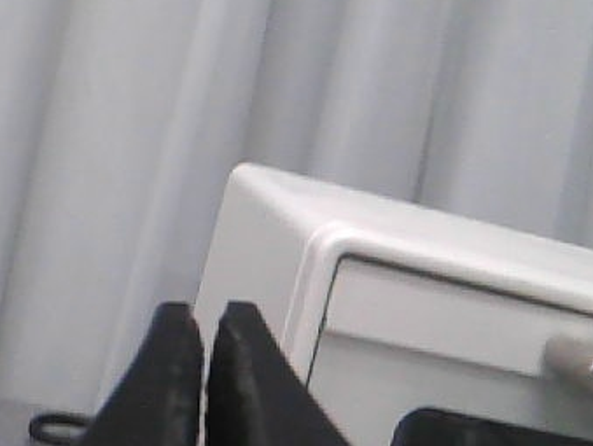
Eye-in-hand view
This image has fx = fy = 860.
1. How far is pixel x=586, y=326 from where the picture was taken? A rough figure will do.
Maybe 31 cm.
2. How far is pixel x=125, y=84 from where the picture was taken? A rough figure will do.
Maybe 63 cm.
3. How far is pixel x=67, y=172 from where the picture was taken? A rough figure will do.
Maybe 63 cm.
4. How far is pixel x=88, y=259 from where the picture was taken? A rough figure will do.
Maybe 64 cm.
